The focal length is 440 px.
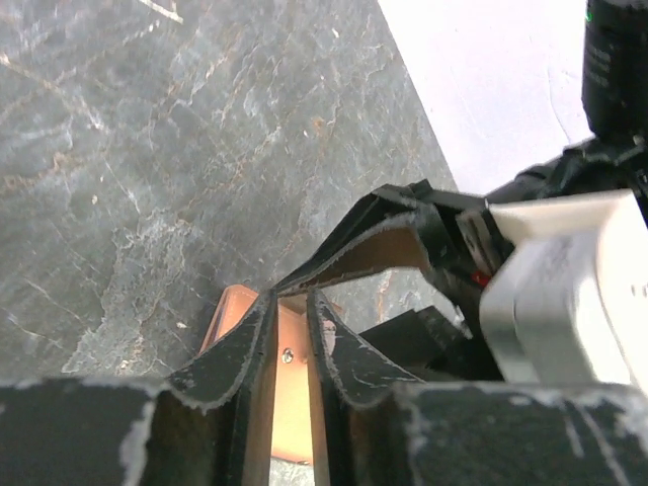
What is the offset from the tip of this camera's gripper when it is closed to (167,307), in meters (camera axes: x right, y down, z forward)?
(-0.067, 0.013, 0.067)

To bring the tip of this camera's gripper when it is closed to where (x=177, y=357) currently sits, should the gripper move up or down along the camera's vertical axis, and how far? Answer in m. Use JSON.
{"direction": "down", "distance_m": 0.038}

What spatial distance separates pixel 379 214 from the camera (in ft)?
0.722

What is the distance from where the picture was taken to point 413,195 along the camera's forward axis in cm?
20.3

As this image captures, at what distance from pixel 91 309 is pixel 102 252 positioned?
0.026m

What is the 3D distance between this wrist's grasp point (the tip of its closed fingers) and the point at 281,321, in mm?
111

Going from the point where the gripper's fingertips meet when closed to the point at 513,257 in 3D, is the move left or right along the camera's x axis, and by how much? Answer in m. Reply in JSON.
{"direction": "right", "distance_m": 0.063}

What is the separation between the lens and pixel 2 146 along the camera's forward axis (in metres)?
0.170

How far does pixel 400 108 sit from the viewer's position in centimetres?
51.5

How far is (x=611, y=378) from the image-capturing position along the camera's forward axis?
0.309 ft

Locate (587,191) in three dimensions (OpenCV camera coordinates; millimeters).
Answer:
(103, -20, 177)

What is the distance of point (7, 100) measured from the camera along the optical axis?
17.5cm

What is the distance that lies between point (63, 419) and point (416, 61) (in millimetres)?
624

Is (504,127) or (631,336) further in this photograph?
(504,127)

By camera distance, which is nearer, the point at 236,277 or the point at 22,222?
the point at 22,222

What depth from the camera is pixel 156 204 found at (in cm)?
22.3

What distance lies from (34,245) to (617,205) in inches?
7.94

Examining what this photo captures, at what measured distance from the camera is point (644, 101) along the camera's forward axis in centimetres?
15.5

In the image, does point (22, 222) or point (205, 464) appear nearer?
point (205, 464)

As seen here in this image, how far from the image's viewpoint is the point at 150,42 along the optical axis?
9.54 inches

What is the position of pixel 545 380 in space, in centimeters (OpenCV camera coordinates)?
(5.2, 3.2, 10.6)

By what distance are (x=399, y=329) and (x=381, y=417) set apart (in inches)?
8.10

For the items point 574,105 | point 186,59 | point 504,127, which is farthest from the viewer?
point 504,127

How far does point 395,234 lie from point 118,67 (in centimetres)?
17.0

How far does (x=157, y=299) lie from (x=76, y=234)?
49mm

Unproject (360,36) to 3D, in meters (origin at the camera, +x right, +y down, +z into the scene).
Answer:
(0.039, -0.221, 0.472)

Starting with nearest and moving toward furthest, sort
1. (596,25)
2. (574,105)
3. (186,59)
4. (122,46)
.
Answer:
(596,25), (122,46), (186,59), (574,105)
